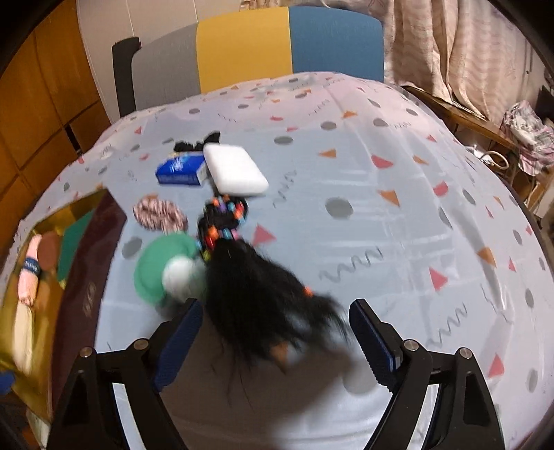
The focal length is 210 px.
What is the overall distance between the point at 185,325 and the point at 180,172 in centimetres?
22.2

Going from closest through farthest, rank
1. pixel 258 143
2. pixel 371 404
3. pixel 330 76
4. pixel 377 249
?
1. pixel 371 404
2. pixel 377 249
3. pixel 258 143
4. pixel 330 76

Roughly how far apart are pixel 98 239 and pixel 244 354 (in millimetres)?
195

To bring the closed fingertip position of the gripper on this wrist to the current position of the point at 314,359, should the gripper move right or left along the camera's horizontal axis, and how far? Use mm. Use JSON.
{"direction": "right", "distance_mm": 28}

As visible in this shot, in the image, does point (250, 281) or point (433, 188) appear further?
point (433, 188)

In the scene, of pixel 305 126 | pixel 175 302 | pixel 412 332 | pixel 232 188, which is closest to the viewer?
pixel 412 332

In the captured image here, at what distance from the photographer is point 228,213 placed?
0.20 meters

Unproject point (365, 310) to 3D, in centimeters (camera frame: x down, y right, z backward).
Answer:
(3.4, 4.4, -9.4)

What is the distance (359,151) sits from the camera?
288mm

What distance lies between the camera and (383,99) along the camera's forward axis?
1.206 feet

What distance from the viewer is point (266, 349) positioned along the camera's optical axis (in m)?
0.14

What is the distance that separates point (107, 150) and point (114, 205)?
0.41 metres

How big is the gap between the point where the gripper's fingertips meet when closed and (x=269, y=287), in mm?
16

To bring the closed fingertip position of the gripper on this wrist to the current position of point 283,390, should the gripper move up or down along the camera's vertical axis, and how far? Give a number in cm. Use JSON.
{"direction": "down", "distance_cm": 7.1}

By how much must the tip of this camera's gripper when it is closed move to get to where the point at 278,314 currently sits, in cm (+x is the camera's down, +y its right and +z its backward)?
(1.5, 0.1, -1.5)

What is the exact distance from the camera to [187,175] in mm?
250

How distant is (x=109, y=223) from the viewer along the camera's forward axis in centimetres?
19.7

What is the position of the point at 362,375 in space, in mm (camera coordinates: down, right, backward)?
(100, 65, -127)

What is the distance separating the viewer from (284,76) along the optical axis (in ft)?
1.92

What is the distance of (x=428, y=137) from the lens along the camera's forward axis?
303mm

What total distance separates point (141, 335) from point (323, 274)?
0.17 meters

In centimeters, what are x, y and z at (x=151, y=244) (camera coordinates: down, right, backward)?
(0.3, -11.8, -17.9)

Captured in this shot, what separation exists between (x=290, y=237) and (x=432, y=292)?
0.499 ft

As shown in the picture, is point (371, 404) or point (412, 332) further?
point (412, 332)

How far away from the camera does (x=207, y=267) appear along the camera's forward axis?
15.3 centimetres

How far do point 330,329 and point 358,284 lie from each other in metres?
0.05

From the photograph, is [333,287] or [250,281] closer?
[250,281]
